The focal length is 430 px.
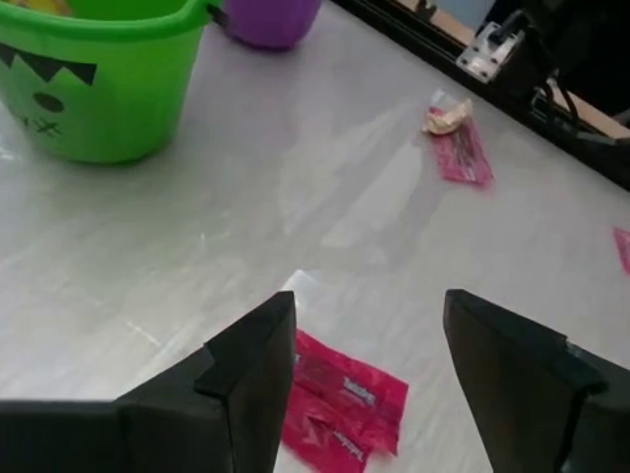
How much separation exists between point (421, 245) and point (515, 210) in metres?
0.135

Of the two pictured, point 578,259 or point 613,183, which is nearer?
point 578,259

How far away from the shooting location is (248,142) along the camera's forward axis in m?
0.382

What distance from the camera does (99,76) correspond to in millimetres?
238

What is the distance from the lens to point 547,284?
15.23 inches

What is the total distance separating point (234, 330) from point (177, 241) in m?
0.239

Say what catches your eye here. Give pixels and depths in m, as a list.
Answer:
- glossy red packet (339, 402): 0.263 m
- shiny white desk (168, 250): 0.299 m

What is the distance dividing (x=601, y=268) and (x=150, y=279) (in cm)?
42.4

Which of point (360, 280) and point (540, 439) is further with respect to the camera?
point (360, 280)

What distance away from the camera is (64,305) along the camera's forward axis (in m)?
0.258

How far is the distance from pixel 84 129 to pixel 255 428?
263mm

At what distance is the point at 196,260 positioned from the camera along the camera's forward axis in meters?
0.300

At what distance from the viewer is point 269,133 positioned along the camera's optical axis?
1.301 ft

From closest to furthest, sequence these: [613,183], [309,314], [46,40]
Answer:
[46,40]
[309,314]
[613,183]

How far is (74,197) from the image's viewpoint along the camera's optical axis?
301 mm

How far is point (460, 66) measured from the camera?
54.1cm

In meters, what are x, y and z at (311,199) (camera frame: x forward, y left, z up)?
(0.365, 0.003, 0.032)

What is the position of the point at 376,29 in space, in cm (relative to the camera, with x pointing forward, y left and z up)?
(57.0, -8.2, 27.8)
